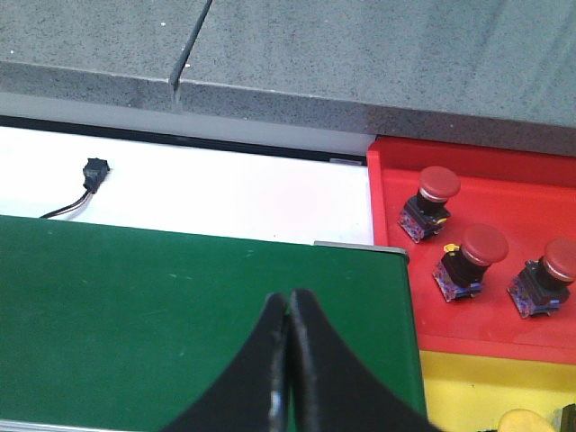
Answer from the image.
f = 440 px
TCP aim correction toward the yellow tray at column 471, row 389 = 14.8 centimetres to the right and 19.4 centimetres down.
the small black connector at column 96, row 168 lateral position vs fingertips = 20.5 centimetres to the left.
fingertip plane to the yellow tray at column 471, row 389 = 18.4 centimetres.
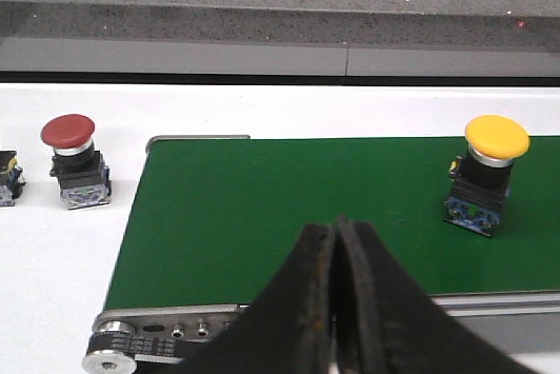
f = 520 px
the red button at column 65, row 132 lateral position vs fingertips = 20.1 centimetres to the left.
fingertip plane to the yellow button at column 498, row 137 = 20.7 centimetres.
